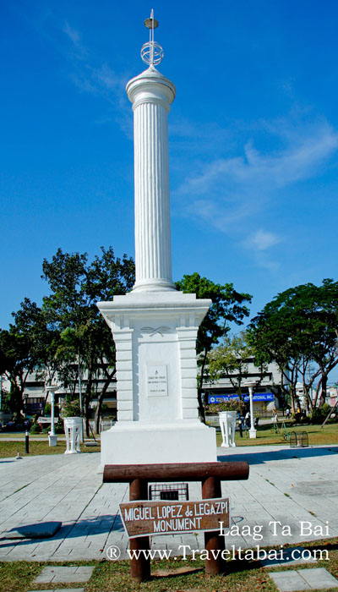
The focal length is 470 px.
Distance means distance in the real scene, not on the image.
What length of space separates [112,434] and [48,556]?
539 cm

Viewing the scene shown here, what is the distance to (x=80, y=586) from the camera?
230 inches

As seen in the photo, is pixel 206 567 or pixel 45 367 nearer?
pixel 206 567

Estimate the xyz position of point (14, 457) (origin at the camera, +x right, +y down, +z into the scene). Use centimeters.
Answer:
(-714, 746, 2161)

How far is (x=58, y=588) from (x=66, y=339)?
3031cm

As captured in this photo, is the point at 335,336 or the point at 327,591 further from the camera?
the point at 335,336

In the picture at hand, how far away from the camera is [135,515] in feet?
20.0

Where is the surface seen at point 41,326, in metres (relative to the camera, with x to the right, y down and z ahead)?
(-10.92, 2.65, 40.06)

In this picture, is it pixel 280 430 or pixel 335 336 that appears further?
pixel 335 336

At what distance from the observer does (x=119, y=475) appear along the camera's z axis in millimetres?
6383

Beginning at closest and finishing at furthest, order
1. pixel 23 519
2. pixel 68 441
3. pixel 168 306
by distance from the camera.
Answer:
pixel 23 519
pixel 168 306
pixel 68 441

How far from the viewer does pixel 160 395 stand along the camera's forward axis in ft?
42.4

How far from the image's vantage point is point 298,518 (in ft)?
28.1

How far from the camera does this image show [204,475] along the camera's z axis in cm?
644

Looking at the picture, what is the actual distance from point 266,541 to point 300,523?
3.60 feet

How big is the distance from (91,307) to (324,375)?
73.6 feet

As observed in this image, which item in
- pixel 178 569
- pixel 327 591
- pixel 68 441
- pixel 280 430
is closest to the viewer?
pixel 327 591

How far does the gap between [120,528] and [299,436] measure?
18.4 meters

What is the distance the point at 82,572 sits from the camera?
20.7ft

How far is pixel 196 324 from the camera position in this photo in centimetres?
1342

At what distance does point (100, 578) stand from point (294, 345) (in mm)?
38260

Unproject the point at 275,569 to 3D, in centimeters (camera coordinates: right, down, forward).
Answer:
(143, 369, 629)

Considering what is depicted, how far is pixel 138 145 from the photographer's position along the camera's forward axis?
15391mm
